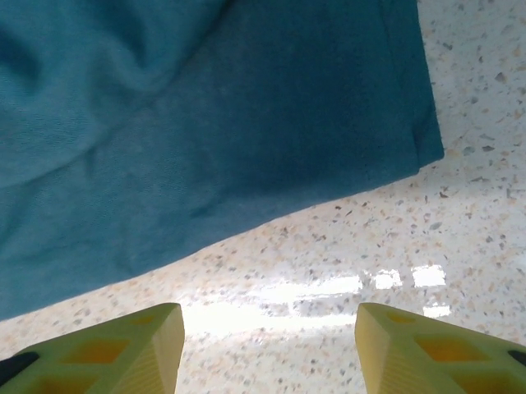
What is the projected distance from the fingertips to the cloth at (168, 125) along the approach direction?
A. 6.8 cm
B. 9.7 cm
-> A
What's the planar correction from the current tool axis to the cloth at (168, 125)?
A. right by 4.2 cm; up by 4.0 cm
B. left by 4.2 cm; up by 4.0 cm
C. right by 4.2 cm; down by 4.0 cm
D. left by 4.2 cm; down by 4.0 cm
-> B
